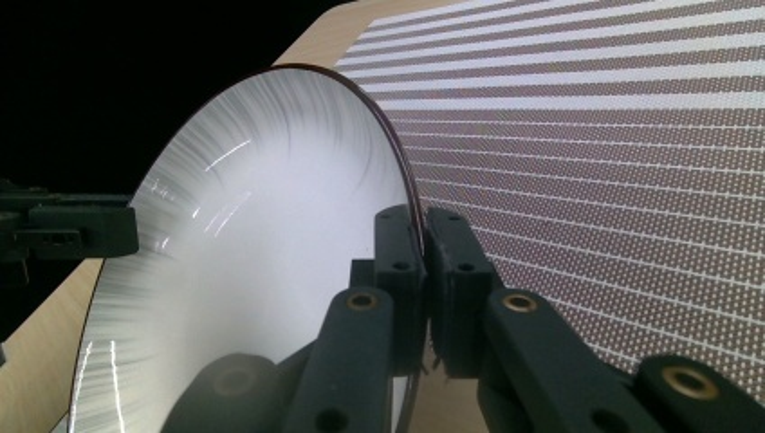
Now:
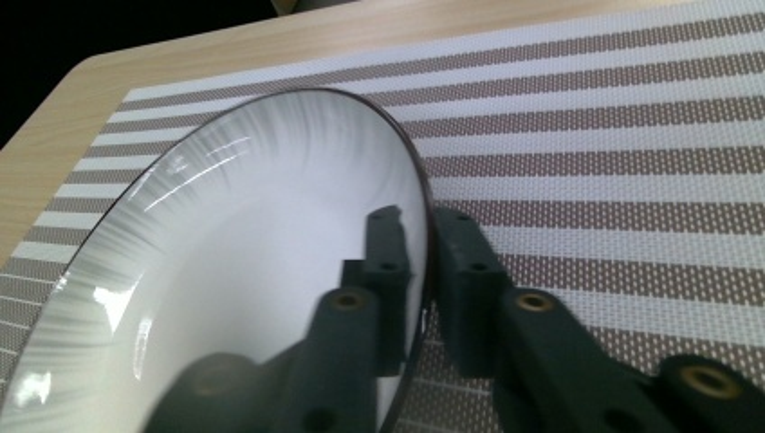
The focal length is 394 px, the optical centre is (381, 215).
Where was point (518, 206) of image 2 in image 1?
[715, 52]
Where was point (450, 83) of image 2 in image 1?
out of view
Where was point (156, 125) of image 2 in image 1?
[398, 37]
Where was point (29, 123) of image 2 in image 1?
[294, 46]
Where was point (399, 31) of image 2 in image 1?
out of view
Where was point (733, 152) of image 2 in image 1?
out of view
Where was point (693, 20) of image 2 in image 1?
out of view
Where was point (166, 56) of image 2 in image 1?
out of view
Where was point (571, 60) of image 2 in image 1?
out of view
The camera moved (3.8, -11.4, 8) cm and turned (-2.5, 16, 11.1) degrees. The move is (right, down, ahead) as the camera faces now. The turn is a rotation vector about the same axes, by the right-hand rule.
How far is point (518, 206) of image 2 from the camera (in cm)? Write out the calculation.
In image 1: (715, 52)
Lens distortion: small
Corrected for the turn = (715, 52) rotated by (2.5, -16, -11.1) degrees = (532, 15)
Disparity in y = 15 − 206 = -191 px
Pixels from centre = 15 − 215 = -200 px
Depth = (focal length × move down − pixels from centre × move ahead) ÷ disparity = (394 × (-11.4) − (-200) × 8) ÷ (-191) = (-4491.6 − (-1600)) ÷ (-191) = -2891.6 ÷ (-191) = 15.1 cm
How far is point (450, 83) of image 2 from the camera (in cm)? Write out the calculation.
In image 1: out of view, so can't triangulate
Depth by eye ≈ 19.5 cm
